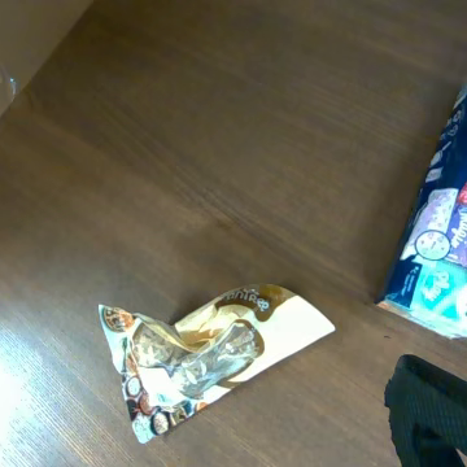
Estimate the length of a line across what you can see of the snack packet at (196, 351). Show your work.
Physical size ~ 19.8 cm
Opposite edges: (121, 374), (322, 315)
Size in the image = sqrt((322 - 121)**2 + (374 - 315)**2) = 209 px
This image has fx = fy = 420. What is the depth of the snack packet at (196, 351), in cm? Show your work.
Distance = focal length * physical size / size in the image = 420 * 19.8 / 209 = 39.8 cm
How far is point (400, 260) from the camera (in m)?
0.372
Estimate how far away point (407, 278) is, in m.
0.360
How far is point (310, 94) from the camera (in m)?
0.493
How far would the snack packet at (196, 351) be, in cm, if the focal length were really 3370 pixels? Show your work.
Distance = focal length * physical size / size in the image = 3370 * 19.8 / 209 = 319.3 cm
